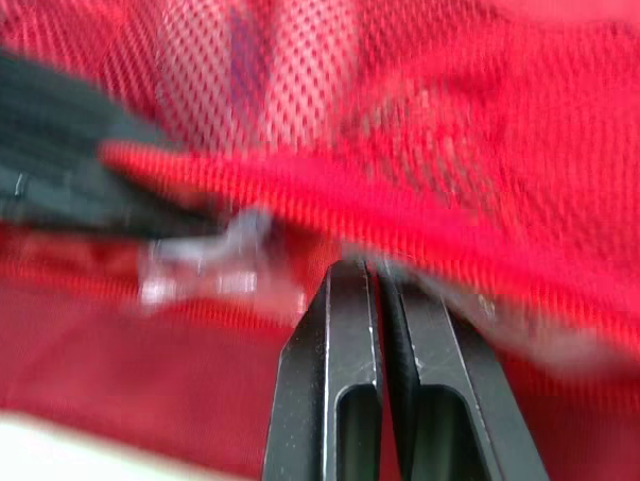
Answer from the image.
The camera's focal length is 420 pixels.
<question>How far is pixel <47, 256> from where the picture was taken? Reply in plain English.</question>
<answer>Roughly 11.0 cm.</answer>
<question>Tell me the distance from the camera to pixel <223, 320>. Reply in plain English.</question>
<answer>10.0 cm from the camera.</answer>
<question>Estimate depth: pixel <103, 424>. Reply in plain English.</question>
<answer>Roughly 10.2 cm.</answer>
<question>Estimate the camera's range to pixel <517, 83>. Reply in plain English.</question>
<answer>Pixel <517, 83> sits about 10.4 cm away.</answer>
